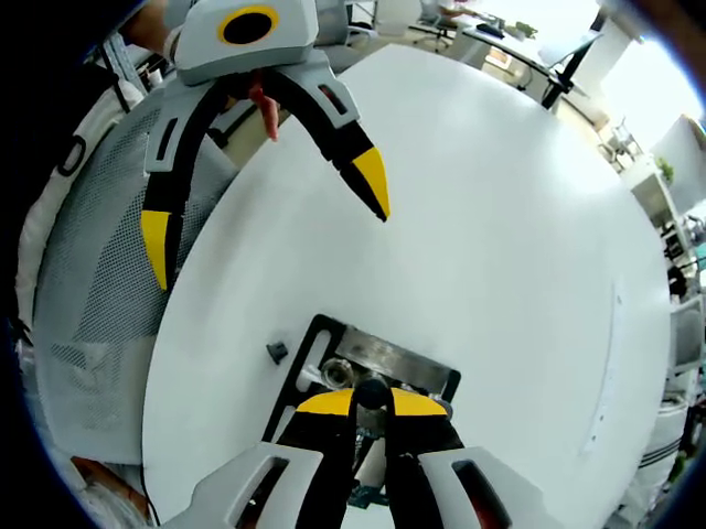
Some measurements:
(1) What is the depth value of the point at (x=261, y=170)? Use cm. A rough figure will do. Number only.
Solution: 23
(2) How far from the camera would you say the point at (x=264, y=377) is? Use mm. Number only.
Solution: 181
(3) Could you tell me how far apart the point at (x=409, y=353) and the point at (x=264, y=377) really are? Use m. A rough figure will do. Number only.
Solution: 0.13
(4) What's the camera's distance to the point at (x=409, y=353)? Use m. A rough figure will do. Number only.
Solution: 0.15
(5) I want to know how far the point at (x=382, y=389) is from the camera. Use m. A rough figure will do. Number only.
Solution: 0.12
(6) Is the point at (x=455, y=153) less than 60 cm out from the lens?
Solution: yes
